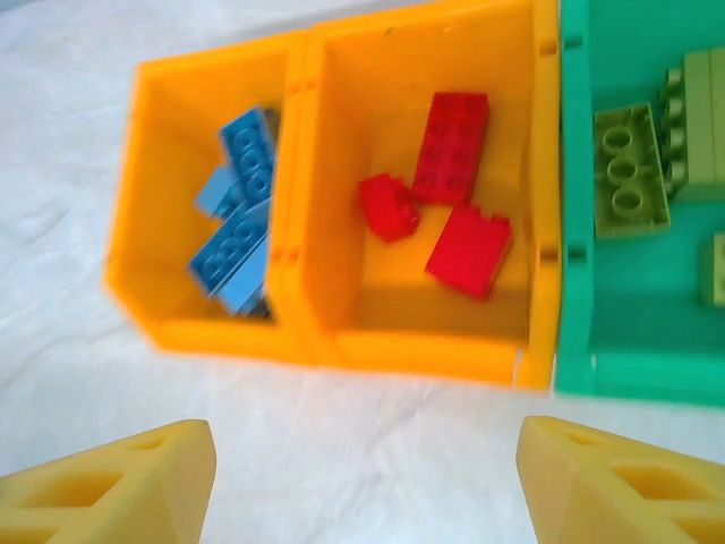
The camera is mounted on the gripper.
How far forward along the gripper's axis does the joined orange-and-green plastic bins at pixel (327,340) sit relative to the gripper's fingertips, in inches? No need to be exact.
5

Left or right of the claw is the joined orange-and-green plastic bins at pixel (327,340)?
left

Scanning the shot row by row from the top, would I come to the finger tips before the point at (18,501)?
yes

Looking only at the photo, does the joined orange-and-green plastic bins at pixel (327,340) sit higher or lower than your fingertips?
higher

